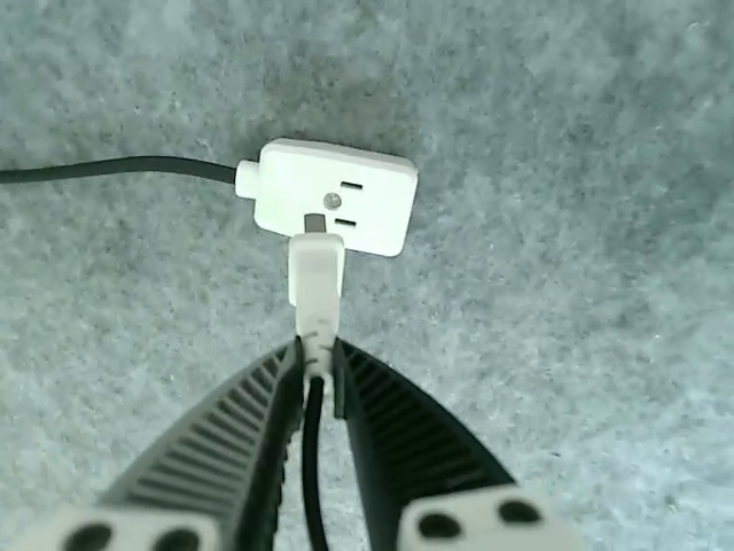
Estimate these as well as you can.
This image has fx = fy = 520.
I'm trying to figure out if the point at column 642, row 219 or the point at column 334, row 509 is closer to the camera. Which? Answer in JSON.
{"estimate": "point at column 642, row 219"}
Check whether the distance from the camera to the point at column 83, row 149 exceeds 9.6 centimetres. Answer in JSON.
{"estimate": true}
Can you tell how far the point at column 182, row 441 is from the camera (centimetres)? Answer in JSON.
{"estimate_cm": 9.3}
What depth would a depth sensor at the camera report for the point at column 69, row 206 (centimetres)? Answer in JSON.
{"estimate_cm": 16.0}
Let me know the depth of the point at column 192, row 313. [centimetres] Answer in JSON.
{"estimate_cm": 17.8}
Could you estimate how far the point at column 712, row 18 is from the camera (centimetres)? Answer in JSON.
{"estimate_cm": 14.6}
